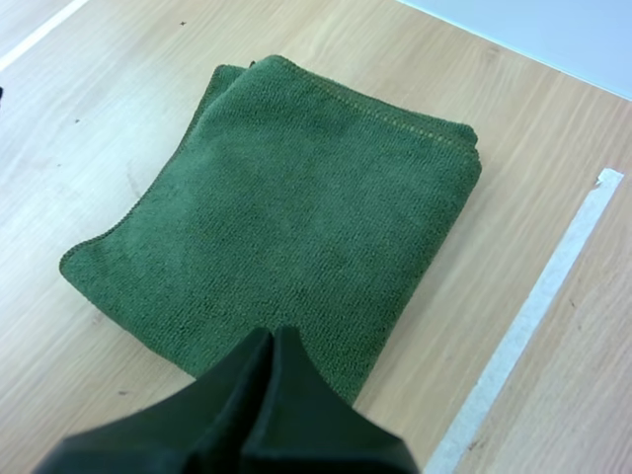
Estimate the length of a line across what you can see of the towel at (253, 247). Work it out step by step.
Actual span ≈ 19.8 cm
Endpoints: (185, 370), (344, 87)
Span in the image = sqrt((344 - 185)^2 + (370 - 87)^2) = 325 px
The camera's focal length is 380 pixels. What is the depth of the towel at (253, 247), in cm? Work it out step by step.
Distance = focal length * actual span / span in the image = 380 * 19.8 / 325 = 23.2 cm
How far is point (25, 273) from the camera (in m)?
0.252
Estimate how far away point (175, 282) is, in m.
0.210
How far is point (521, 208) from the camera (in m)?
0.238
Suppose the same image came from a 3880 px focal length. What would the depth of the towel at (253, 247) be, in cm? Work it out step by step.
Distance = focal length * actual span / span in the image = 3880 * 19.8 / 325 = 236.4 cm
